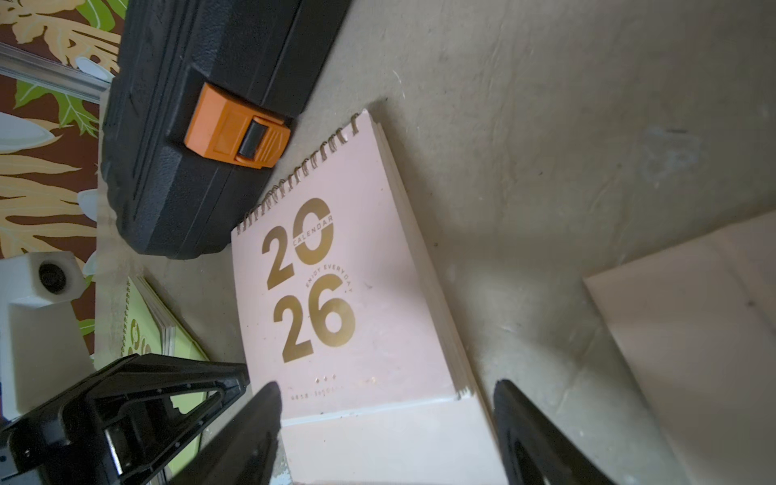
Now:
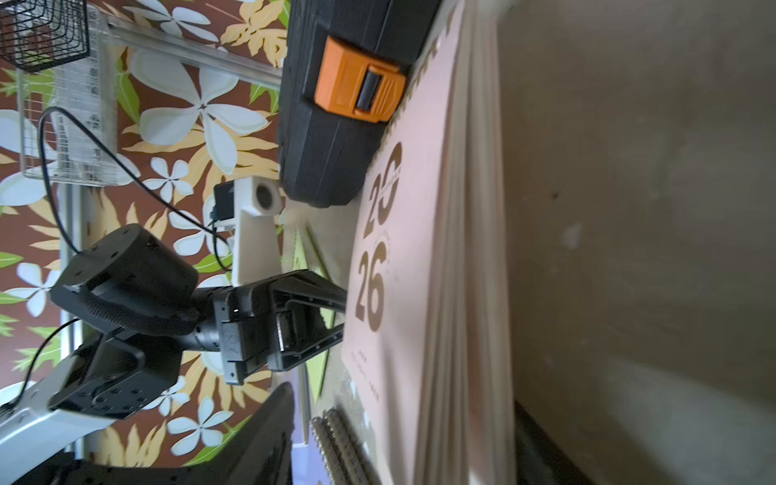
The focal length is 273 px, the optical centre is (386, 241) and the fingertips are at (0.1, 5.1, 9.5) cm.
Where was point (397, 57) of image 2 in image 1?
[281, 111]
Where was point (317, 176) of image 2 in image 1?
[185, 225]
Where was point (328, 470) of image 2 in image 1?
out of view
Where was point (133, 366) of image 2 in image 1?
out of view
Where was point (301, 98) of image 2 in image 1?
[165, 140]
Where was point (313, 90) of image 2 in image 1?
[183, 134]
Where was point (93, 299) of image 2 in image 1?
out of view
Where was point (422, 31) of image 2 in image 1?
[306, 91]
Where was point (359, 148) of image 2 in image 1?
[240, 194]
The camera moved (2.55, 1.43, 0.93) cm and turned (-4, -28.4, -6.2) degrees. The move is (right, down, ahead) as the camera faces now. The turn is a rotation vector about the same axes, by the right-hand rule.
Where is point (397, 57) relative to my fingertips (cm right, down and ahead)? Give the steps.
Same point in image 1: (281, 111)
Lens distortion: small
Without the rotation = (281, 111) rotated by (4, 28.4, 6.2) degrees = (435, 90)
Disparity in x = 435 − 397 = 38 px
Pixels from centre = 435 − 386 = 49 px
Depth = (focal length × move right − pixels from centre × move ahead) / disparity = (273 × 2.55 − 49 × 0.93) / 38 = (696.15 − 45.57) / 38 = 650.58 / 38 = 17.1 cm
Right of the camera ≈ 0.7 cm
Down from the camera ≈ -10.8 cm
From the fingertips = (right, down, depth) − fingertips = (0.7, -10.8, 17.1) − (0.1, 5.1, 9.5) = (0.6, -15.9, 7.6) cm
Between the fingers? no
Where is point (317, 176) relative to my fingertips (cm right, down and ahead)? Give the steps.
Same point in image 1: (185, 225)
Lens distortion: small
Without the rotation = (185, 225) rotated by (4, 28.4, 6.2) degrees = (350, 199)
Disparity in x = 350 − 317 = 33 px
Pixels from centre = 350 − 386 = -36 px
Depth = (focal length × move right − pixels from centre × move ahead) / disparity = (273 × 2.55 − (-36) × 0.93) / 33 = (696.15 − (-33.48)) / 33 = 729.63 / 33 = 22.1 cm
Right of the camera ≈ -5.6 cm
Down from the camera ≈ -4.9 cm
From the fingertips = (right, down, depth) − fingertips = (-5.6, -4.9, 22.1) − (0.1, 5.1, 9.5) = (-5.7, -10.0, 12.6) cm
Between the fingers? no
